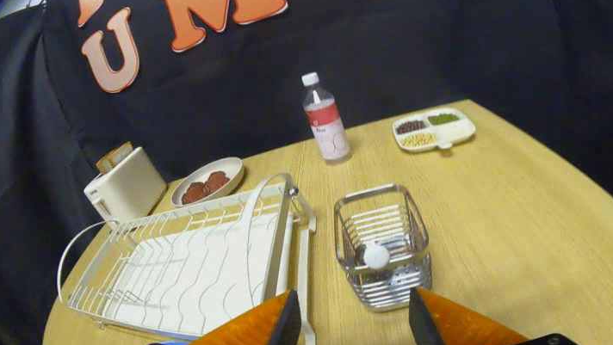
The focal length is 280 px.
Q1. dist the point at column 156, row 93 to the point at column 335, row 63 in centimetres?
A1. 53.5 cm.

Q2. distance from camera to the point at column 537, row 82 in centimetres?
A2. 54.2 cm.

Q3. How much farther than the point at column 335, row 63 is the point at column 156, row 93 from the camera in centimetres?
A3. 10.2 cm.

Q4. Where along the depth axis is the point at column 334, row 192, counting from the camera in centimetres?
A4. 43.9 cm.

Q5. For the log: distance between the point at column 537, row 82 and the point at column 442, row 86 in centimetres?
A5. 29.7 cm.

